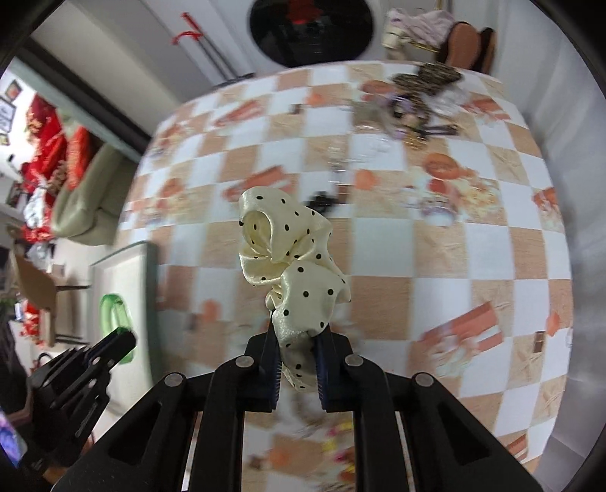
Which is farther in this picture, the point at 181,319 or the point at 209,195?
the point at 209,195

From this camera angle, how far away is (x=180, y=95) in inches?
27.17

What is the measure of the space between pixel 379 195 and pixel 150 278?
1.086 ft

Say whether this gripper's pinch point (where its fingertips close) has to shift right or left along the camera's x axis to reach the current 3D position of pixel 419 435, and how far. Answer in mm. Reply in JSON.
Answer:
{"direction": "right", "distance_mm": 34}

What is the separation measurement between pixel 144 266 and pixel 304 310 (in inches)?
11.61

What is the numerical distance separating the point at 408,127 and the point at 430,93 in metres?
0.082

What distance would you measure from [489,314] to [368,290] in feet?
0.469

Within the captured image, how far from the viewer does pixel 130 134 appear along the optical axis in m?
0.746

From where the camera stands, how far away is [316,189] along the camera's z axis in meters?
0.272

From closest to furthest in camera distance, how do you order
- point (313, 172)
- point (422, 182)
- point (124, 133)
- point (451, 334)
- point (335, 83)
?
point (451, 334), point (422, 182), point (313, 172), point (335, 83), point (124, 133)

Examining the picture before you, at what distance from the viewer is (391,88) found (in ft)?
0.904

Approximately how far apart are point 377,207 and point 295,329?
7.59 inches

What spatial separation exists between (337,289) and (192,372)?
26.3 cm

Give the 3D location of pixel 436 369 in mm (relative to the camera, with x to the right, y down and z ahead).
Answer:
(141, 112, 185)

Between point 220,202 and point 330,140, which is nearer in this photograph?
point 330,140

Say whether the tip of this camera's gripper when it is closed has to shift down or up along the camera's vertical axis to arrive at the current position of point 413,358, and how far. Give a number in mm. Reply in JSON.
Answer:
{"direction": "down", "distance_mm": 64}

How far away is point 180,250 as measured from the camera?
1.034 ft

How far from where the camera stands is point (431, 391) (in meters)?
0.056

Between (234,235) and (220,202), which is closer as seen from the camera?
(234,235)

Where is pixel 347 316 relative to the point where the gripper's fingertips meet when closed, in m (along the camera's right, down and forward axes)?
(0.050, 0.023, 0.098)

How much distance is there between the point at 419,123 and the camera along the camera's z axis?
0.242 meters

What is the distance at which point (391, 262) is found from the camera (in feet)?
0.745

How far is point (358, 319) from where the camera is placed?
0.732ft

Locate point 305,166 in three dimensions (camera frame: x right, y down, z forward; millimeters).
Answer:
(11, -118, 285)

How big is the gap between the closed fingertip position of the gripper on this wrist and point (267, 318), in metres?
0.130

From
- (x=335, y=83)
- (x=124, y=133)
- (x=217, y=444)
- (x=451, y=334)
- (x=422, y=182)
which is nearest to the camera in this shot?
(x=217, y=444)

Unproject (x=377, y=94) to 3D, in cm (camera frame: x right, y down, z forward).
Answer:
(12.5, -25.4, 28.0)
